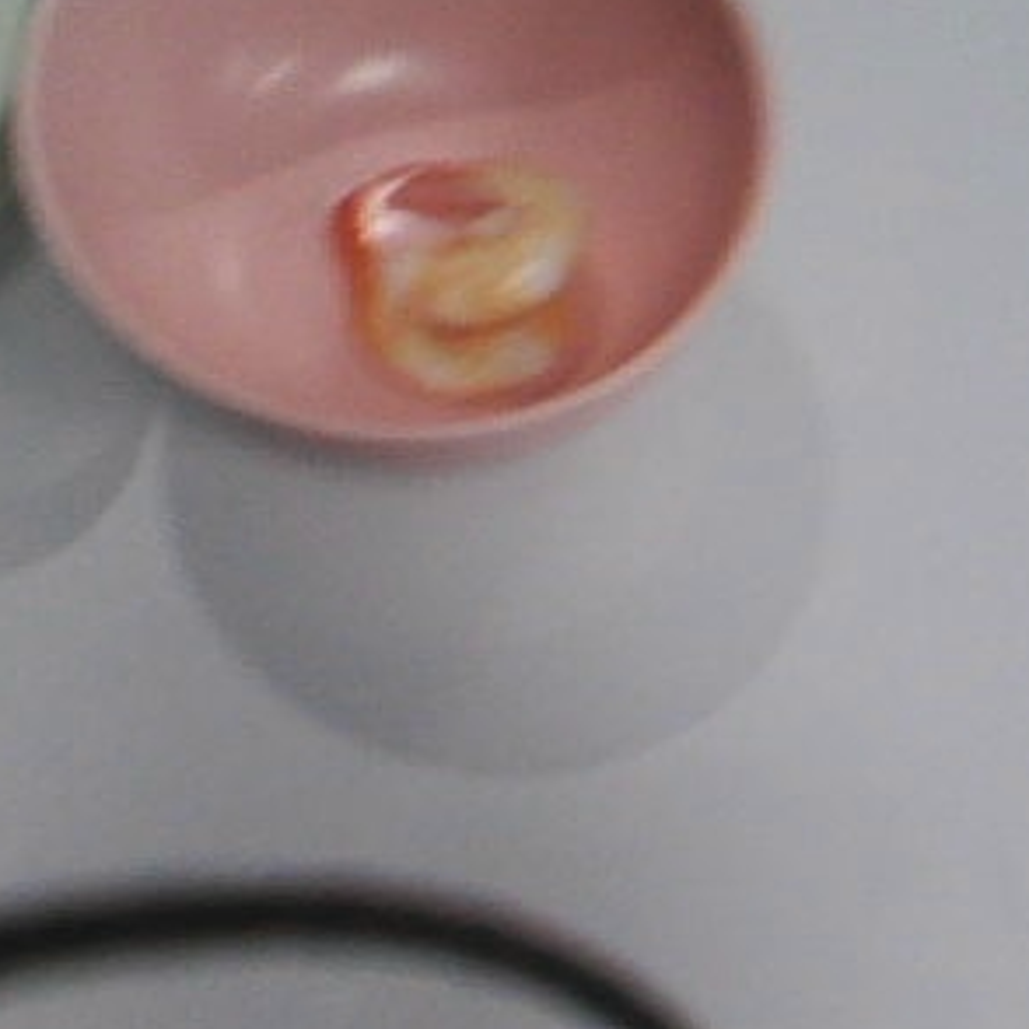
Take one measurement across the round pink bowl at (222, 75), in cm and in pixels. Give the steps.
Physical size ≈ 12.9 cm
Edges: (22, 187), (761, 187)
Size in the image = 761 - 22 = 739 px
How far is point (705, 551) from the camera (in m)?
0.346
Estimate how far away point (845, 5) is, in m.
0.383
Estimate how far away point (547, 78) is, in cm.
35.7
